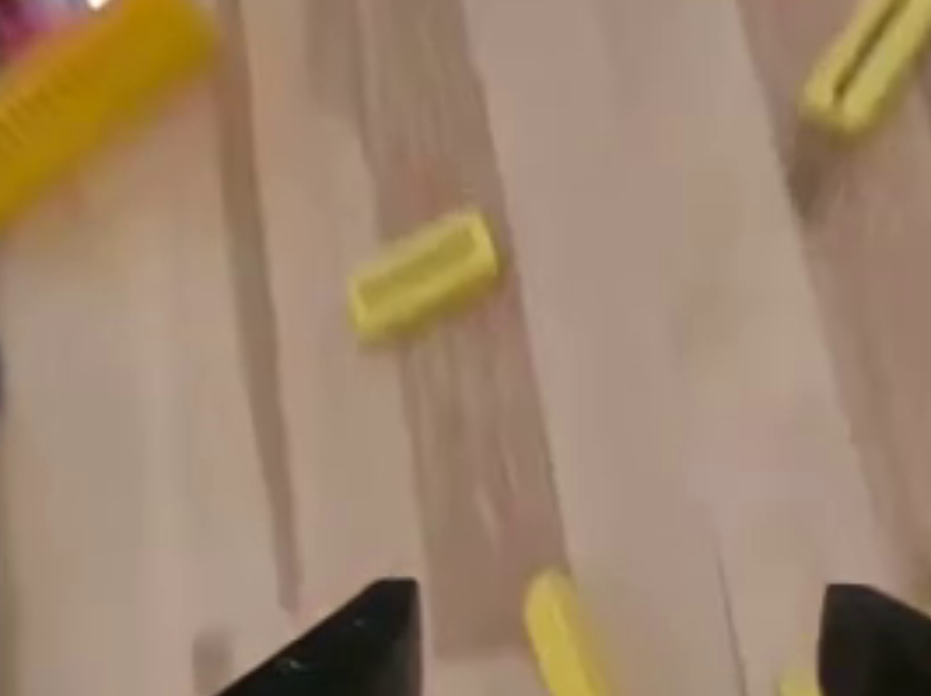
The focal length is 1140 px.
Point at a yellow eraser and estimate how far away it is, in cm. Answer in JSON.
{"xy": [432, 271], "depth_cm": 36.9}
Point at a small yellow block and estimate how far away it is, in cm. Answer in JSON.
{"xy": [869, 61], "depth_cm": 33.3}
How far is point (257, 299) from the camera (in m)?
0.404
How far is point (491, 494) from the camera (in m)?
0.353
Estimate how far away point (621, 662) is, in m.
0.326
